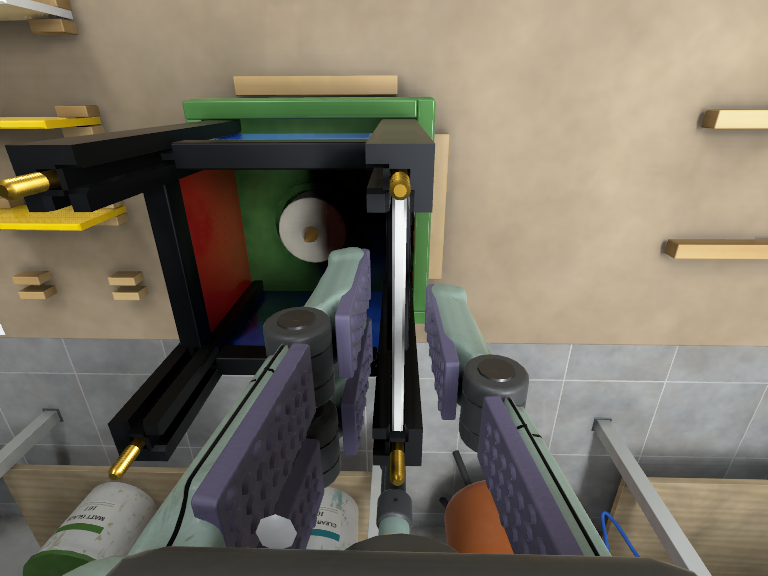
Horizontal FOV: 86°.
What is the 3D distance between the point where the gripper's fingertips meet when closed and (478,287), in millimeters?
178

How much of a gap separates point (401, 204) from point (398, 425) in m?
0.080

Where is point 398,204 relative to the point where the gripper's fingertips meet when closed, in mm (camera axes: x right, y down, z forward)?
(-1, -37, -16)

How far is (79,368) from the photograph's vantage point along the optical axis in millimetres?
1421

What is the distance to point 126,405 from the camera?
0.159 meters

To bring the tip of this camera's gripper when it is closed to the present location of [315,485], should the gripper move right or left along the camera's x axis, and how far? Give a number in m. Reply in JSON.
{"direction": "left", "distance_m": 0.020}

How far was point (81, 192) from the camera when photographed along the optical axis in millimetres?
116

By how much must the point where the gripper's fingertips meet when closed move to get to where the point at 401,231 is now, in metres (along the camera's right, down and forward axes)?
(0.000, -0.030, -0.013)

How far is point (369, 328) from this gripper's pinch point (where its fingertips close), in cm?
1.8

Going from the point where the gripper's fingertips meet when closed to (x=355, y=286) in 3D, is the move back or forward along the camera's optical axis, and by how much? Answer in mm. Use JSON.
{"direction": "back", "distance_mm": 21}

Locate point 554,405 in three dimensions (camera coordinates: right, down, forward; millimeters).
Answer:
(587, 404, 1427)

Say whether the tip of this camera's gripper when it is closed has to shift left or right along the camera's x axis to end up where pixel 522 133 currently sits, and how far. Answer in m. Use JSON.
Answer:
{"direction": "right", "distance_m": 0.080}

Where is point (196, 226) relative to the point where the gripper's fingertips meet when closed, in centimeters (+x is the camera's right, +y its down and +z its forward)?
(-9.2, -4.3, 6.1)

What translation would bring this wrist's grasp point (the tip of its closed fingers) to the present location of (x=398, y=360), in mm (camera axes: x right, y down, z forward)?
(0, 10, 6)

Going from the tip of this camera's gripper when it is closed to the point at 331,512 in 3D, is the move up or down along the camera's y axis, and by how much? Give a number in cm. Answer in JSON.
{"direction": "down", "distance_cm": 65.2}

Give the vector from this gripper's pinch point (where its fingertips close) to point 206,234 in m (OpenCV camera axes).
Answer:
(-0.092, -0.040, 0.071)

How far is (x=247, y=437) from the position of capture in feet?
0.203

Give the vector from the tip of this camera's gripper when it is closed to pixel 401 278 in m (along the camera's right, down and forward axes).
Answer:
(0.001, -0.017, -0.007)
